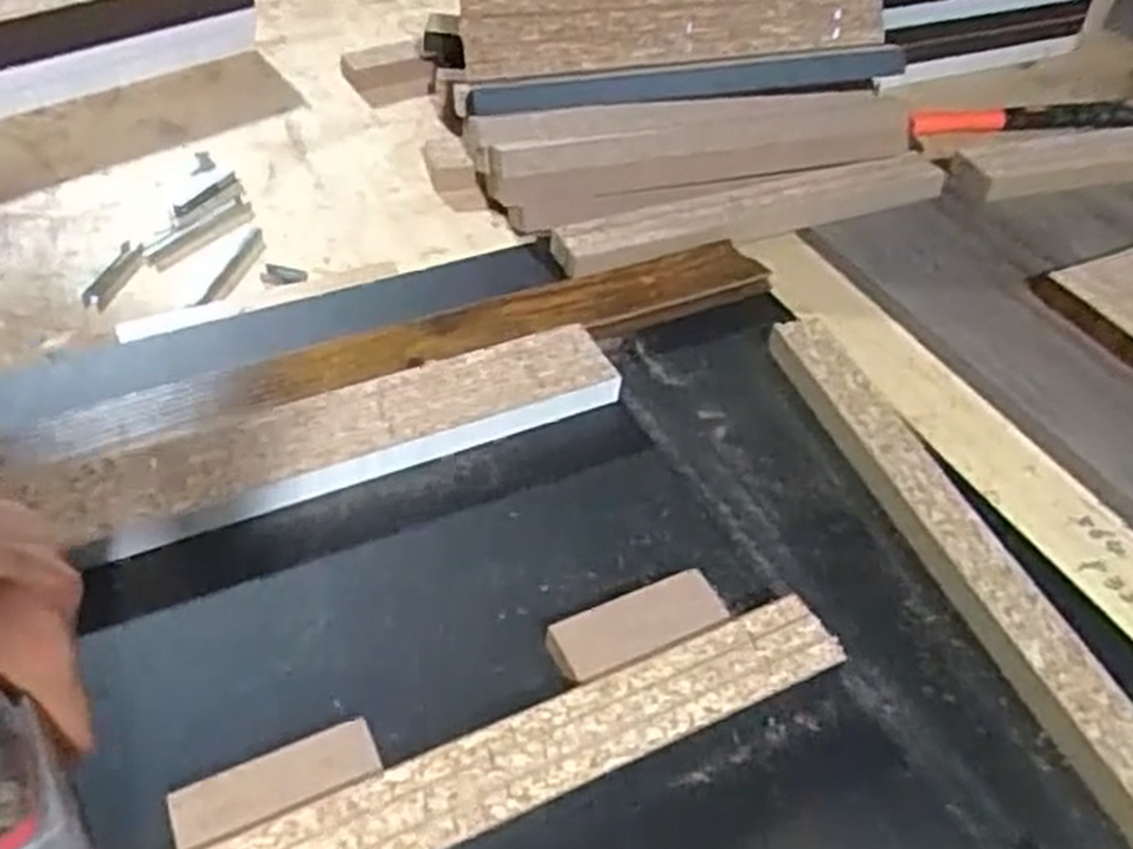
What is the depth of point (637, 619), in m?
0.455
